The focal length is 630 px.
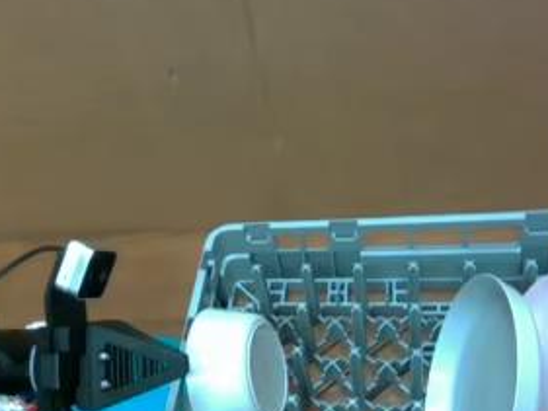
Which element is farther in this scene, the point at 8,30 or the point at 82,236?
the point at 82,236

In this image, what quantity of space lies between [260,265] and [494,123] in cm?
29.2

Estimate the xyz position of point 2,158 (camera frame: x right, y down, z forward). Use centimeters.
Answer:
(-37.6, -6.7, 84.0)

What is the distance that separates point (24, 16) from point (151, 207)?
0.303 meters

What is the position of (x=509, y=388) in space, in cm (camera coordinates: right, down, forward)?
(16.9, 13.4, 48.8)

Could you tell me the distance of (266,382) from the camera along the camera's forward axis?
1.725ft

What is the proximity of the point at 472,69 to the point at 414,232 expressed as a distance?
17.4 cm

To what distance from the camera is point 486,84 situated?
2.324 feet

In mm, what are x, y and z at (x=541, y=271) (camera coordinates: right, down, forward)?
(270, 70, 707)

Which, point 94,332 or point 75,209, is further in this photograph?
point 75,209

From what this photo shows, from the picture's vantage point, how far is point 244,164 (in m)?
0.808

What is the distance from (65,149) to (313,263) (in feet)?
1.173

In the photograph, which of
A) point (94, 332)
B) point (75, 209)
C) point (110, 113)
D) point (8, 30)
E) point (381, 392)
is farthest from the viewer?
point (75, 209)

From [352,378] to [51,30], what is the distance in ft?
1.650

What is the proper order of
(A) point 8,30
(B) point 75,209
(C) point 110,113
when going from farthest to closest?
(B) point 75,209 → (C) point 110,113 → (A) point 8,30

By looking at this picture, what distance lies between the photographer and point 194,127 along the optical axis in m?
0.778

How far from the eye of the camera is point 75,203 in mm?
885

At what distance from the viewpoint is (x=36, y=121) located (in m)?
0.792

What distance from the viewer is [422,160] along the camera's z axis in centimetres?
78.0

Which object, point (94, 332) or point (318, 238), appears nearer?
point (94, 332)

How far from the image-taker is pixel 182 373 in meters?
0.461

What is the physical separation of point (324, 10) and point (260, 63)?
87 millimetres

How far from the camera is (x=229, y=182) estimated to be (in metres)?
0.830
